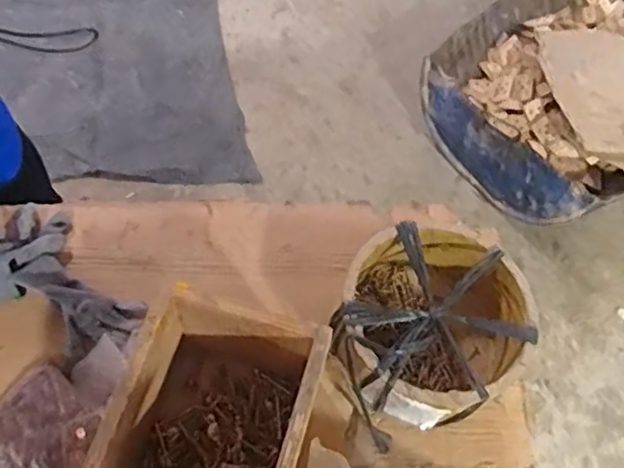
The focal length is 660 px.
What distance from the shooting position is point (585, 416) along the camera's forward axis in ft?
5.104

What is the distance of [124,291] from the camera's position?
83.0cm

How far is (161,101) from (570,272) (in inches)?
46.36

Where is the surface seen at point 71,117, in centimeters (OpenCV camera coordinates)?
(-73.1, -35.5, 198.7)

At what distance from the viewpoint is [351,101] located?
1.930 metres

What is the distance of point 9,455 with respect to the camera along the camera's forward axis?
0.650m

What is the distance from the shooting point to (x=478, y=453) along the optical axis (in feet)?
2.514

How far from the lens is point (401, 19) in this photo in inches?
81.02

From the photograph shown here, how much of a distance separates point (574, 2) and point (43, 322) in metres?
1.816

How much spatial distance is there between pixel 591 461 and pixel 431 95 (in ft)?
3.204

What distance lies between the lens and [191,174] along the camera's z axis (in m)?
1.750

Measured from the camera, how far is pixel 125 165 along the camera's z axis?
5.679 ft

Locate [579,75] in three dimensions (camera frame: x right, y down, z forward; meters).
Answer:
(0.719, -0.427, 1.791)

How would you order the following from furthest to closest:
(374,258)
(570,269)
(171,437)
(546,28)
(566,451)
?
(546,28) → (570,269) → (566,451) → (374,258) → (171,437)

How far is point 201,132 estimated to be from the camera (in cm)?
177.6

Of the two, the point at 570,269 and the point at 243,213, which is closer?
the point at 243,213

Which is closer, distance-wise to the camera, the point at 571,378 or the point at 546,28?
the point at 571,378

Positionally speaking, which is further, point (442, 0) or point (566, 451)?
point (442, 0)

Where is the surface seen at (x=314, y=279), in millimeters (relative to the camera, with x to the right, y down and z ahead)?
(3, 58, 851)

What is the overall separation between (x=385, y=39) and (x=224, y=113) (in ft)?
1.886

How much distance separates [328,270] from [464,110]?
1000 millimetres

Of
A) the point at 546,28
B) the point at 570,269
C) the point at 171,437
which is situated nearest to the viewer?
the point at 171,437

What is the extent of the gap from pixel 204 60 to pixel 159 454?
1.420m
